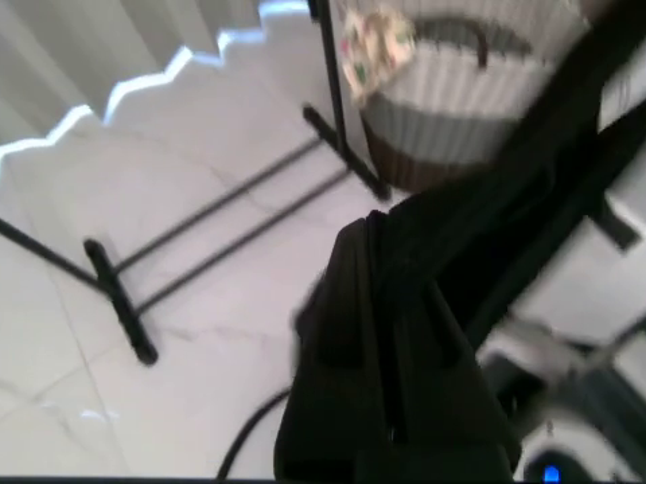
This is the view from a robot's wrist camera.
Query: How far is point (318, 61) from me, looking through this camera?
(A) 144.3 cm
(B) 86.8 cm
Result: (A)
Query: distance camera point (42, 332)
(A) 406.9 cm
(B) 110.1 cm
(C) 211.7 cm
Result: (B)
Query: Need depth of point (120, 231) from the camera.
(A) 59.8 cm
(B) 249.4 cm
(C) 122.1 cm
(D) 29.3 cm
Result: (C)
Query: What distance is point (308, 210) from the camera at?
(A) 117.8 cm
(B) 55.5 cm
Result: (A)
